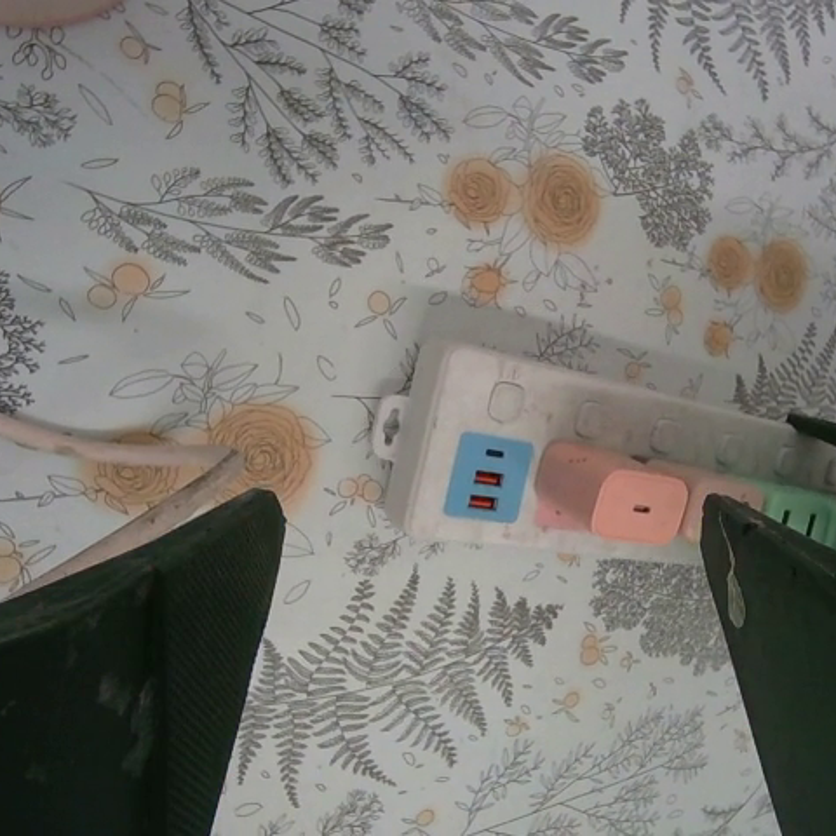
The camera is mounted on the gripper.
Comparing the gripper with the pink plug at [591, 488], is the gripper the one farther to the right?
No

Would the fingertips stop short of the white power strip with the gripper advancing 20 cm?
No

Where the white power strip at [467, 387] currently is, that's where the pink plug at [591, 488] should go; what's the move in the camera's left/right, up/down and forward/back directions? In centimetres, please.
left: 4.6, then up: 3.8, then forward: 1.4

